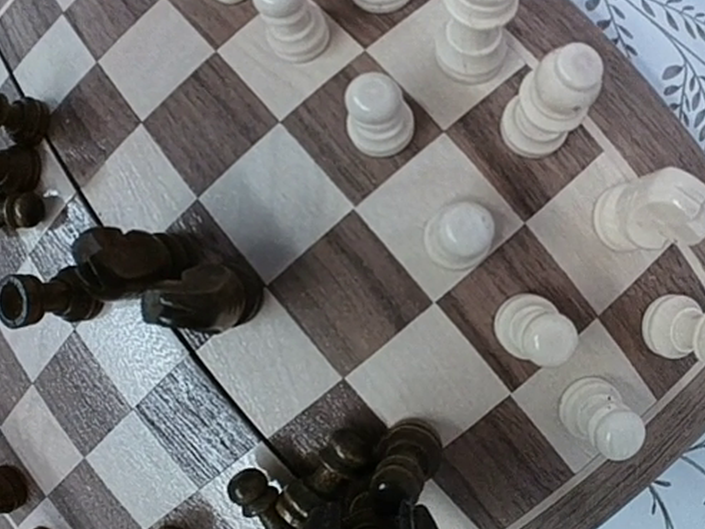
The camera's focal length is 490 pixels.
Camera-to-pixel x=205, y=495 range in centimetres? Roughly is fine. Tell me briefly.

It's about 13 cm away.

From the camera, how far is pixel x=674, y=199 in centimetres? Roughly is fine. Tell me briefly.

That's 8 cm.

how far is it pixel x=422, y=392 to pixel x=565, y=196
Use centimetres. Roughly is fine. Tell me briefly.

6 cm

